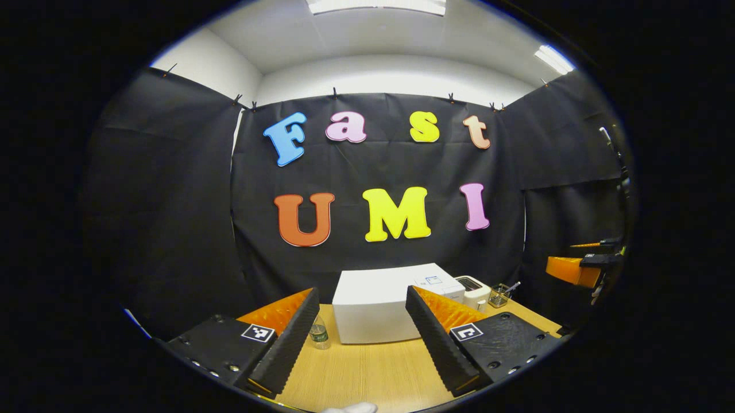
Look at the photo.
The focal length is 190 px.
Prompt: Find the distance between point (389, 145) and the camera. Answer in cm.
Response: 90.2 cm

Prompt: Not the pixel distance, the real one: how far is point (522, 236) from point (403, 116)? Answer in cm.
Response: 112.0 cm

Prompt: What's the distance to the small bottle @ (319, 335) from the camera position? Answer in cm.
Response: 40.1 cm

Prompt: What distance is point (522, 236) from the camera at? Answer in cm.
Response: 84.2 cm

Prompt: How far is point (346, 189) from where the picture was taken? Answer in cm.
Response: 87.4 cm

